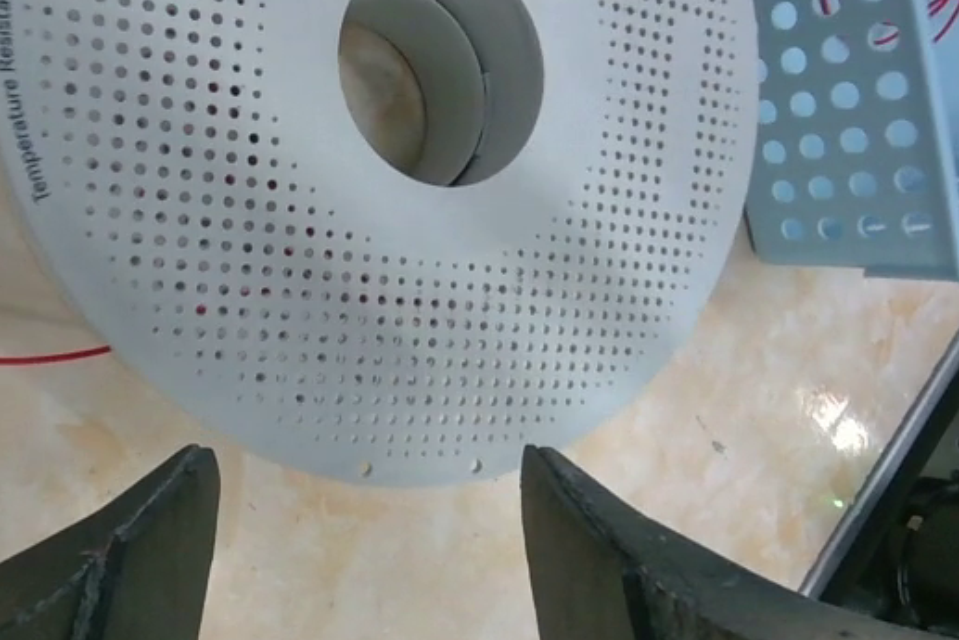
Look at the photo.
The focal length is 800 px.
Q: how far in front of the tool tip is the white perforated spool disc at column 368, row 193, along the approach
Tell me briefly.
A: 6.4 centimetres.
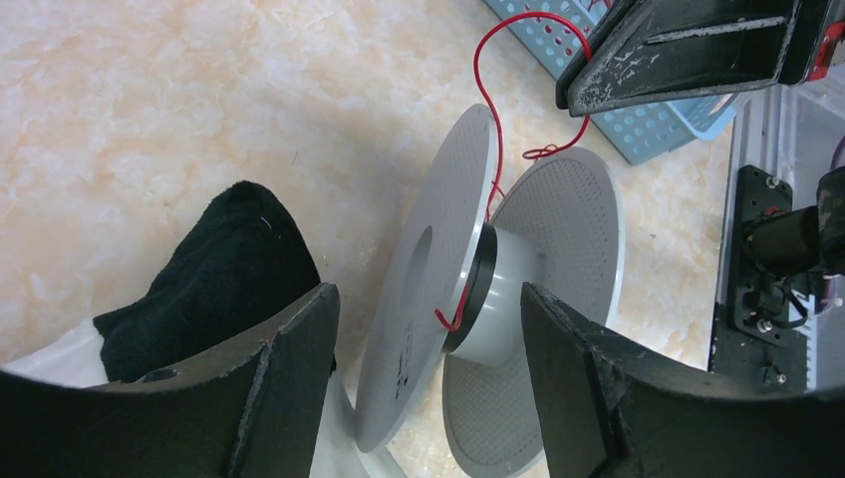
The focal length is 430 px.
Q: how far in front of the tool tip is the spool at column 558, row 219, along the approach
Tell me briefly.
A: 7.9 centimetres.
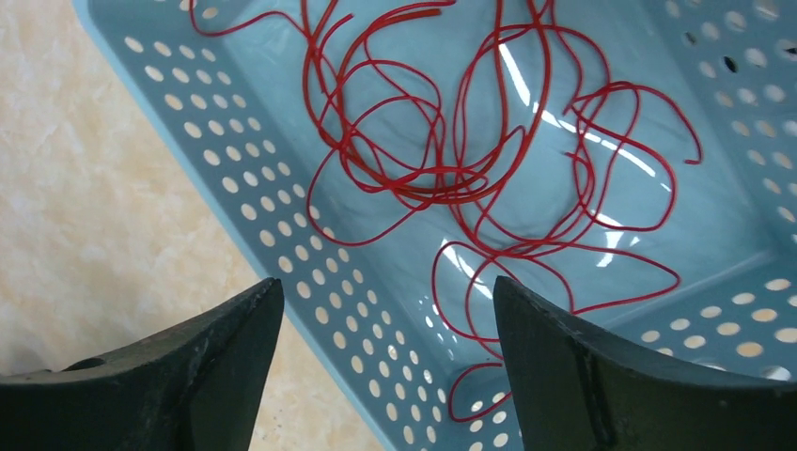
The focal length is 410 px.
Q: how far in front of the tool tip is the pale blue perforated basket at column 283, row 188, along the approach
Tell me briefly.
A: 7.8 centimetres.
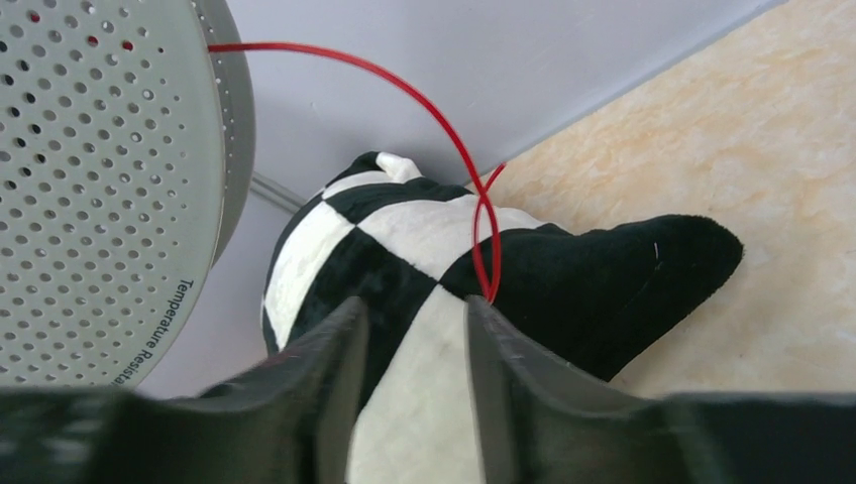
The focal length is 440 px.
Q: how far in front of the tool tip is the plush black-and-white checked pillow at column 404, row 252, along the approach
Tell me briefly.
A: 14.5 centimetres.
